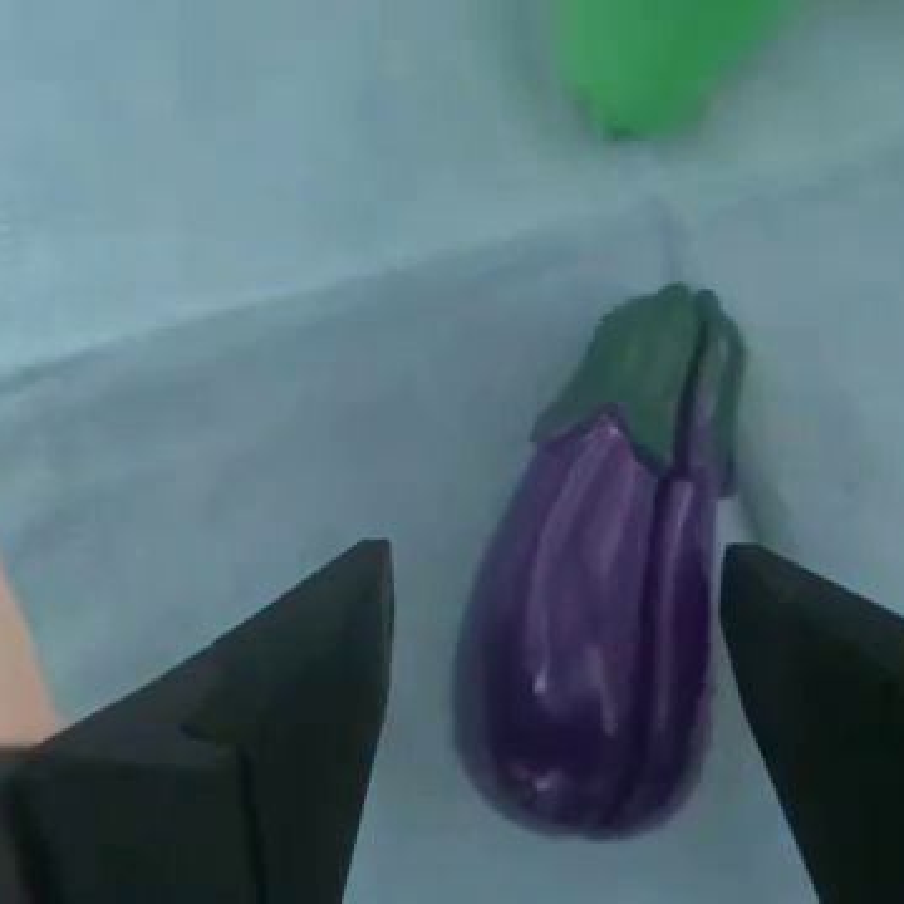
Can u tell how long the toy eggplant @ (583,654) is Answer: Roughly 7.3 cm.
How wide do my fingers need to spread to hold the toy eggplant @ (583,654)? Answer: Roughly 3.0 cm.
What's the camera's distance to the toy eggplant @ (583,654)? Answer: Roughly 10.4 cm.
